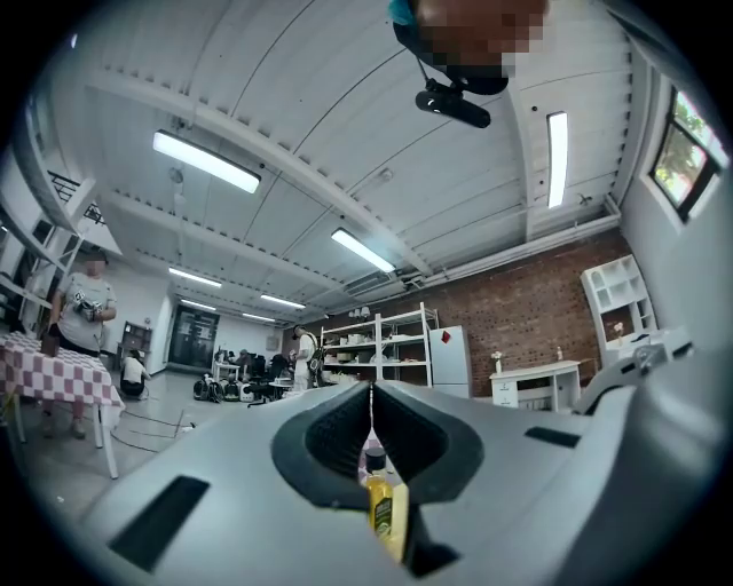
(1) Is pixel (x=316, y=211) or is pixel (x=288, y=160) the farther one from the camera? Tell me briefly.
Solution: Pixel (x=316, y=211) lies farther out.
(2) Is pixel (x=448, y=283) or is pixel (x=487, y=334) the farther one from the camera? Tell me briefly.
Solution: Pixel (x=448, y=283) lies farther out.
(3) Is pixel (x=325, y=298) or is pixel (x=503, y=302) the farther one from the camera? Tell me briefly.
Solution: Pixel (x=325, y=298) lies farther out.
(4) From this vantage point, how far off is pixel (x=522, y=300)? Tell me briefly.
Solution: I'd say 2.34 m.
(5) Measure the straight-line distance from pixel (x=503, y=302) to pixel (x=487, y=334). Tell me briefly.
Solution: About 0.63 m apart.
